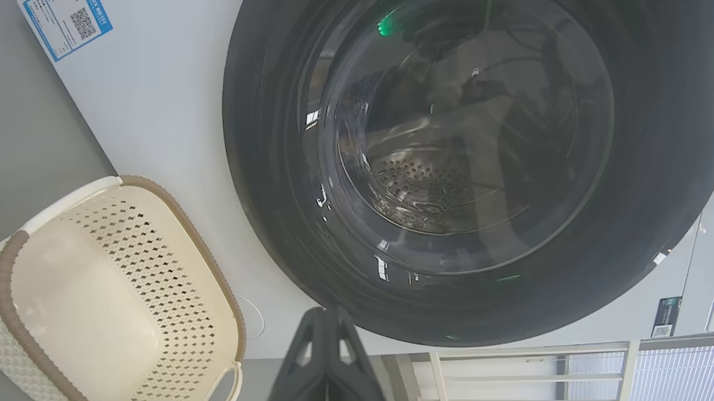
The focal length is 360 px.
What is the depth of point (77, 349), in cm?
42.9
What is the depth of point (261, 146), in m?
0.367
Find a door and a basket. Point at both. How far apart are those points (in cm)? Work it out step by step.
Door: pixel (277, 142), depth ≈ 36.8 cm
Basket: pixel (3, 276), depth ≈ 24.9 cm
Offset across the image ≈ 22.0 cm
Depth offset = 36.8 - 24.9 = 11.9 cm
Distance = √(offset across the image² + depth offset²) = √(22.0² + 11.9²) = 25.0 cm
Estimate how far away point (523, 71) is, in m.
0.338
